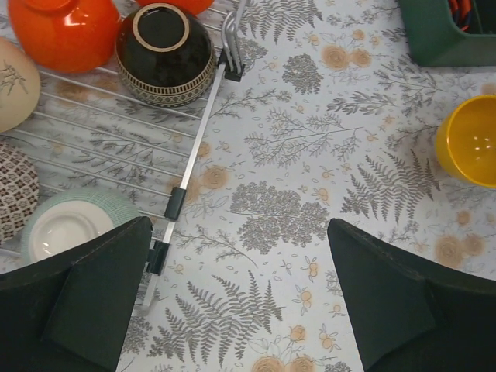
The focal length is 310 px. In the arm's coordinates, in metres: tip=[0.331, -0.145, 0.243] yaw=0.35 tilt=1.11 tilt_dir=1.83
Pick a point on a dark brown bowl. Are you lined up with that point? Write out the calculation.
Dark brown bowl: pixel (164, 46)
Where the gripper would land, going straight down: (205, 245)
Offset right in the picture ≈ -0.053 m
Offset up in the picture ≈ 0.179 m
Picture right, in the arm's axes = (cos(yaw), sin(yaw)) = (cos(0.35), sin(0.35)) = (0.939, 0.343)
Picture up, in the arm's axes = (-sin(yaw), cos(yaw)) = (-0.343, 0.939)
Move = offset right · picture right + offset up · picture up = -0.053 · (0.939, 0.343) + 0.179 · (-0.343, 0.939) = (-0.111, 0.150) m
Goal = tip + move = (0.331, -0.145) + (-0.111, 0.150) = (0.220, 0.005) m
Distance to move = √((-0.111)² + 0.150²) = 0.187 m
Lined up (within 0.02 m)? 0.187 ≥ 0.02, so no
